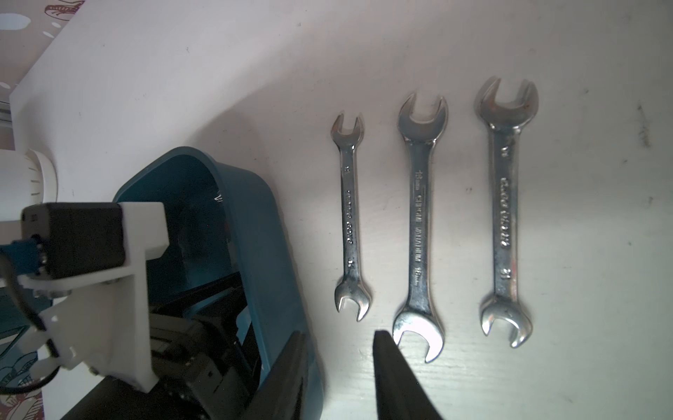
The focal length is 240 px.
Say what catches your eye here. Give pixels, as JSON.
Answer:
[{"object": "storage box", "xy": [269, 254]}]

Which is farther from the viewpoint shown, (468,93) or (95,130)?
(95,130)

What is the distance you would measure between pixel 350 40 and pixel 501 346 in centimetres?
22.9

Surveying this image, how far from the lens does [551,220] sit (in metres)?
0.138

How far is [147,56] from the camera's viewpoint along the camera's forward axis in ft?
0.981

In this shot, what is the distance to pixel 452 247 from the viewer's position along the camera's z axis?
159 mm

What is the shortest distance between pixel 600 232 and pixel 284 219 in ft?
0.685

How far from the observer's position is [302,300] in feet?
0.676

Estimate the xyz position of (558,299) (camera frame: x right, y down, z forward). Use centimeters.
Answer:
(13.0, 4.9, 13.7)

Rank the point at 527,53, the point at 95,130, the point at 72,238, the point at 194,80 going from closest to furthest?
the point at 72,238
the point at 527,53
the point at 194,80
the point at 95,130

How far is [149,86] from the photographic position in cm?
29.7

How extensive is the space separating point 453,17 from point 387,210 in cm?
12.8

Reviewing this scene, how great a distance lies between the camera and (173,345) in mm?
127

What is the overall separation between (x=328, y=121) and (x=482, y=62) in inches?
4.37

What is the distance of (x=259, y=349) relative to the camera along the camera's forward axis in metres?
0.147

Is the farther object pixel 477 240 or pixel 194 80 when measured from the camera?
pixel 194 80

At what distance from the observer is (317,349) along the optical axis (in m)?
0.202

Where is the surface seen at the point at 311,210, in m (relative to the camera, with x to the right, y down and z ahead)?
(-0.021, 0.001, 0.202)
